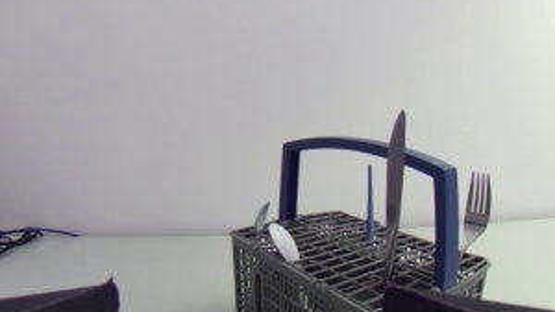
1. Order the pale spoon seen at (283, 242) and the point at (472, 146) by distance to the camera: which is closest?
pale spoon seen at (283, 242)
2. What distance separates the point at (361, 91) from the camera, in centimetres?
78.9
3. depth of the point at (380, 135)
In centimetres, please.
80.4
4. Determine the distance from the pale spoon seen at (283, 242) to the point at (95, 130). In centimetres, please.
55.2
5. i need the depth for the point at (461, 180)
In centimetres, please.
83.2
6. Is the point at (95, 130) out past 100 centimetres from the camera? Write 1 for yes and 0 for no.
0
